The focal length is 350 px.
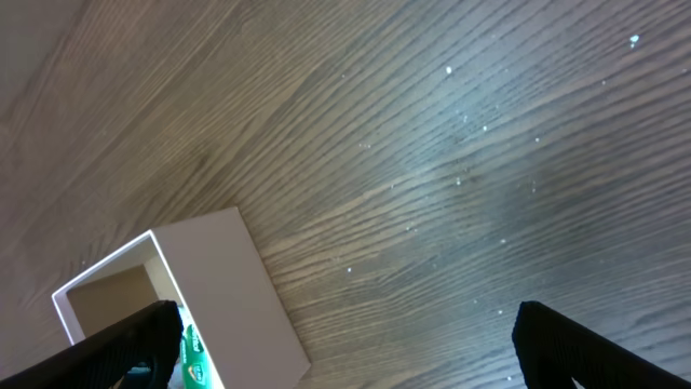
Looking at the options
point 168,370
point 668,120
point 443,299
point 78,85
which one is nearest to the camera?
point 168,370

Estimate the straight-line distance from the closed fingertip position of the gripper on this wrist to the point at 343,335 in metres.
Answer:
0.271

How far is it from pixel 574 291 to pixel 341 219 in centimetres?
19.2

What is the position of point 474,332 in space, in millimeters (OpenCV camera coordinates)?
(111, 116, 292)

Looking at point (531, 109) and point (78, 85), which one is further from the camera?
point (78, 85)

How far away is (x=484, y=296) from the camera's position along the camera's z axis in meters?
0.284

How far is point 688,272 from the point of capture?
229 mm

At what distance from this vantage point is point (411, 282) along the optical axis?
1.009 ft

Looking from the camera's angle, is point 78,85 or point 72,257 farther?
point 72,257

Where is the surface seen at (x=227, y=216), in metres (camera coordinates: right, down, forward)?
(-0.118, 0.024, 0.358)

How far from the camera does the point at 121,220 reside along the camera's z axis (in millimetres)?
461

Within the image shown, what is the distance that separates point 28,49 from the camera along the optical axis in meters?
0.491

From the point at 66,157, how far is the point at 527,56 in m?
0.579

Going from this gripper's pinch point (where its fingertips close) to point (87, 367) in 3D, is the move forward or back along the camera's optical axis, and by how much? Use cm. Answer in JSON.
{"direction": "back", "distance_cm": 3.2}

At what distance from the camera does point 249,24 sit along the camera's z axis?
338 mm

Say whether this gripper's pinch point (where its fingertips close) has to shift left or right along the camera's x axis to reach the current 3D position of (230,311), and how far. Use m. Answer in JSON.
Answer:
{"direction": "left", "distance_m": 0.099}

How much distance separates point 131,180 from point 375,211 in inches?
12.81

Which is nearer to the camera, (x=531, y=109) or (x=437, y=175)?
(x=531, y=109)

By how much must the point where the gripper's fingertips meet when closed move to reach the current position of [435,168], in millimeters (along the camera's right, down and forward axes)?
(76, -55, 190)

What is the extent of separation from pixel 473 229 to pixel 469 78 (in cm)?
11.8

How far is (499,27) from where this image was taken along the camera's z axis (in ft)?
0.826

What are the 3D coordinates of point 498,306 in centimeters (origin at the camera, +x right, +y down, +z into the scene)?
(12.5, 9.1, 28.0)

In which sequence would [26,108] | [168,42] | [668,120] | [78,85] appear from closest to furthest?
[668,120], [168,42], [78,85], [26,108]

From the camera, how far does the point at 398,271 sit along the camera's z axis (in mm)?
311

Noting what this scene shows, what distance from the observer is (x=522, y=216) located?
0.264 meters

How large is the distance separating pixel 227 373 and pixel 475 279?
21.5cm

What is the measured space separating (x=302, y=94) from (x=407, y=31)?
107 millimetres
